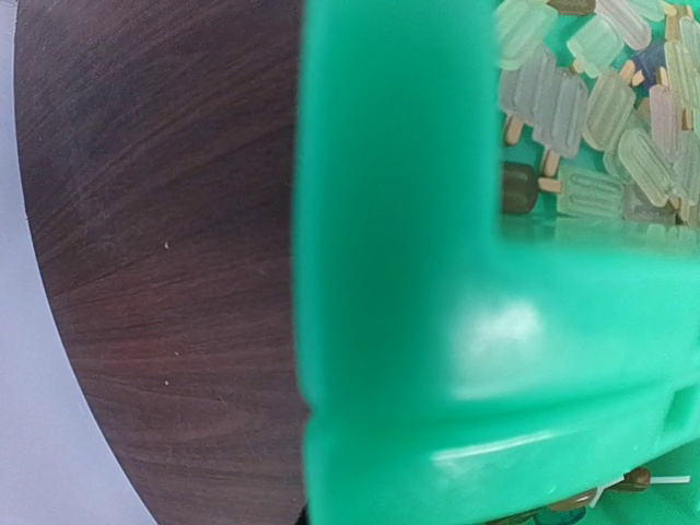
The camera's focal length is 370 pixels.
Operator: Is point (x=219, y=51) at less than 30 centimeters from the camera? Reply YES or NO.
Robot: YES
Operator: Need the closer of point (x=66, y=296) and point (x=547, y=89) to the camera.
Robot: point (x=547, y=89)
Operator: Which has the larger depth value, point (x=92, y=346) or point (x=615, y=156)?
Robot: point (x=92, y=346)
